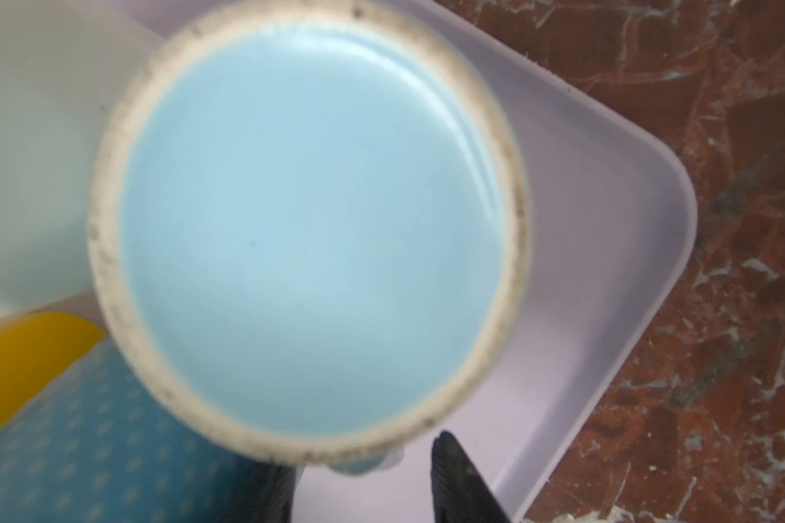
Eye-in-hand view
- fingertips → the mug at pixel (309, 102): 8.3 centimetres
